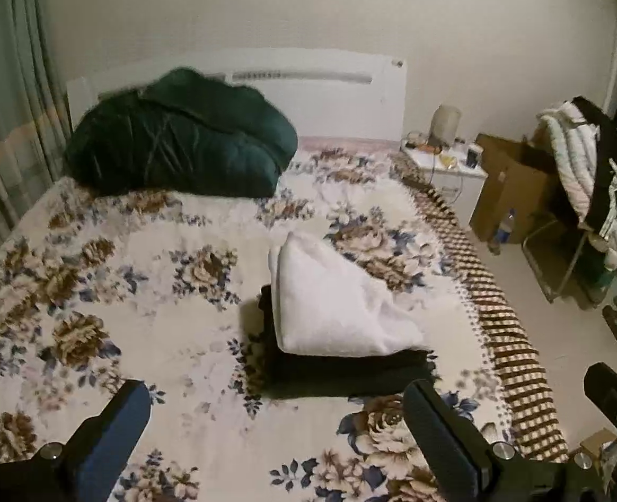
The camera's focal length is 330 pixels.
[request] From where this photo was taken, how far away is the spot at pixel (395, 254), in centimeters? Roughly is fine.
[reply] 90cm
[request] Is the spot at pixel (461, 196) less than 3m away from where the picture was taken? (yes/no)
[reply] yes
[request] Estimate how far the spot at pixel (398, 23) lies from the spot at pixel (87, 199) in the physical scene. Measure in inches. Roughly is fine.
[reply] 63in
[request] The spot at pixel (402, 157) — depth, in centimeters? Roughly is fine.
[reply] 147cm
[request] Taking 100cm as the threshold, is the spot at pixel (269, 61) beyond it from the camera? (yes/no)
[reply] yes
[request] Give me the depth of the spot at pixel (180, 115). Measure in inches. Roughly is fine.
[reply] 41in
